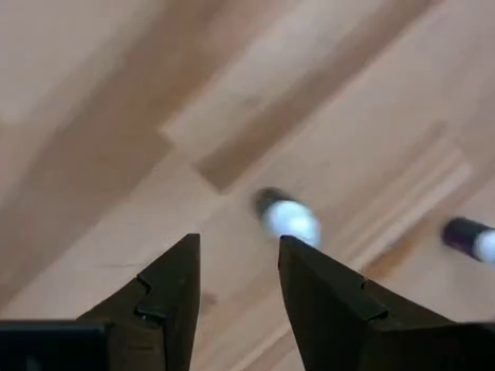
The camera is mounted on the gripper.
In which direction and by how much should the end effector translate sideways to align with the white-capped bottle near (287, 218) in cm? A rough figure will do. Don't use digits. two centimetres right
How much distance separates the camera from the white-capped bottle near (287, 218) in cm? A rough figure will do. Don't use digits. fourteen centimetres
